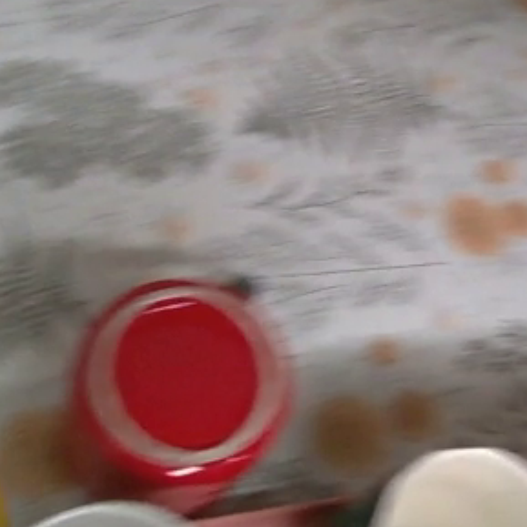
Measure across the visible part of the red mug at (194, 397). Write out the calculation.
Actual size ≈ 7.9 cm
Opposite edges: (73, 373), (284, 415)
Size in the image = √((284 - 73)² + (415 - 373)²) = 215 px
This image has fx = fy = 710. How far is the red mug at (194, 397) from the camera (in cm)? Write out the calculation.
Depth = focal length · actual size / size in the image = 710 · 7.9 / 215 = 26.1 cm
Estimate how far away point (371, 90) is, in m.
0.50
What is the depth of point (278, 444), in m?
0.35
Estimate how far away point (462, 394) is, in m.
0.41
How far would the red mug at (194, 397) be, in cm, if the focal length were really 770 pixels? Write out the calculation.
Depth = focal length · actual size / size in the image = 770 · 7.9 / 215 = 28.3 cm
